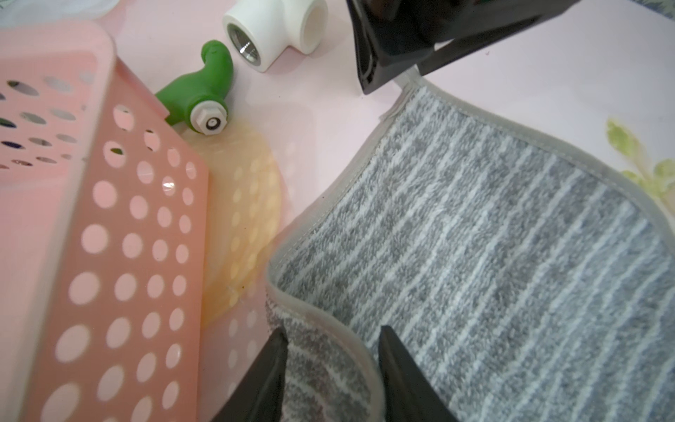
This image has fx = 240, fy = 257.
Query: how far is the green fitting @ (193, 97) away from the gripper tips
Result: 0.151 metres
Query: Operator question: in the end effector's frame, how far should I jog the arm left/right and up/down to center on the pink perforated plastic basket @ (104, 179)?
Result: 0.078 metres left / 0.059 metres up
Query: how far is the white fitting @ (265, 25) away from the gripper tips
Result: 0.176 metres
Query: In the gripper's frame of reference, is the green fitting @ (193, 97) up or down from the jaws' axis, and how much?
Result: 0.078 metres up
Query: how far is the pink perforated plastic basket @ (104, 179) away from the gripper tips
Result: 0.099 metres
